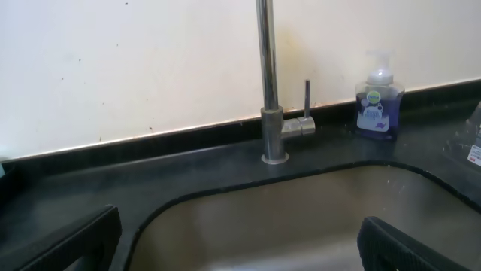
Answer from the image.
- Based on this wrist cam shot, is the faucet left of where the TCP is now?
- no
- What's the along-axis gap between the gripper tips and the faucet? Answer in a sentence.
- The forward offset of the faucet from the gripper's fingertips along the tool axis is 303 mm.
